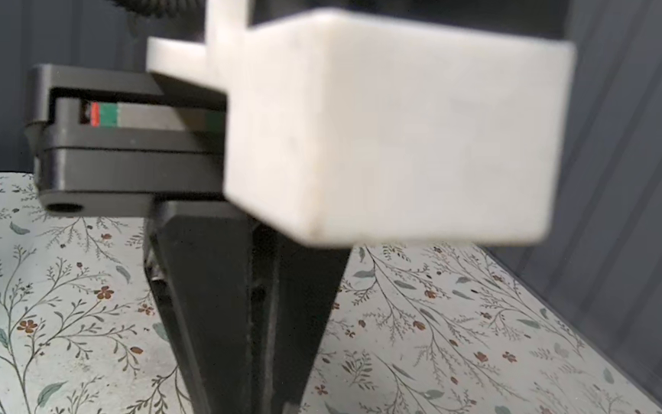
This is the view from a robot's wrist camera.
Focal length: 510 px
State how much farther from the camera pixel 8,365 is than pixel 51,129. (in centimetres) Answer: Approx. 30.2 centimetres.
Out of pixel 469,160 and pixel 559,251, which one is the farther away? Answer: Pixel 559,251.
What is the depth value of pixel 70,149, in centimetres? Answer: Approx. 10.3 centimetres.
Estimate the real-world distance between pixel 441,334 and pixel 70,149. (in centimetres) Answer: Approx. 56.2 centimetres.
Tell me how far into the scene pixel 441,334 sits, measured from the camera. (in centimetres) Answer: Approx. 61.4 centimetres.
At what distance from the camera does pixel 181,86 appear, in centimetres? Answer: Approx. 11.6 centimetres.
How far from pixel 559,251 is pixel 469,160, in centimetres? Answer: Approx. 80.3 centimetres.
